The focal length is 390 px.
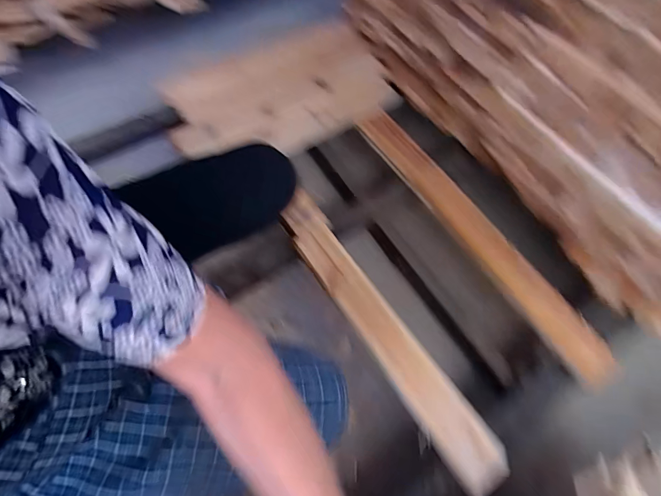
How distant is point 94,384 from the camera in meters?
0.396

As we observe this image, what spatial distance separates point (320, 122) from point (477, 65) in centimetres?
34.4

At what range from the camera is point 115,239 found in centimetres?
22.0

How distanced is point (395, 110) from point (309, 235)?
432 mm

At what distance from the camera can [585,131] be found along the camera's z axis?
0.660m

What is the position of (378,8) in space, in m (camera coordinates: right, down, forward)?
(0.111, -0.549, 0.898)

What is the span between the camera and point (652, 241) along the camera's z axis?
65.3 cm

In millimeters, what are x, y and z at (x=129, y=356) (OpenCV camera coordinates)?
(-127, 68, 247)

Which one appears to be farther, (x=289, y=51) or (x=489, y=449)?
(x=289, y=51)

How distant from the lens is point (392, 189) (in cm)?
86.5

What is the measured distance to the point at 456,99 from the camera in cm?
85.5

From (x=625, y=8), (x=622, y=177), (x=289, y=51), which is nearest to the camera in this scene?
(x=625, y=8)

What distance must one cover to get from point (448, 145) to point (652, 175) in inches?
16.04

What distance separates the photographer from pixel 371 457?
641 millimetres

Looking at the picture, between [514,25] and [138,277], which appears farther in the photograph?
[514,25]

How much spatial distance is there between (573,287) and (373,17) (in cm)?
73.9

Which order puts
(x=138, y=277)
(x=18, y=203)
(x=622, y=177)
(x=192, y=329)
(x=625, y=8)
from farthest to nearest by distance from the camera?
(x=622, y=177)
(x=625, y=8)
(x=192, y=329)
(x=138, y=277)
(x=18, y=203)

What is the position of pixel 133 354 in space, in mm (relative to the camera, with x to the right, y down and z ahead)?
(-124, 67, 247)

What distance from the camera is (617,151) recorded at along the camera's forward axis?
2.075 feet

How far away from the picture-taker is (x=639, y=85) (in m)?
0.557

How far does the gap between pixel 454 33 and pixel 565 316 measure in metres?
0.587

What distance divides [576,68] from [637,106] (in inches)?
4.34
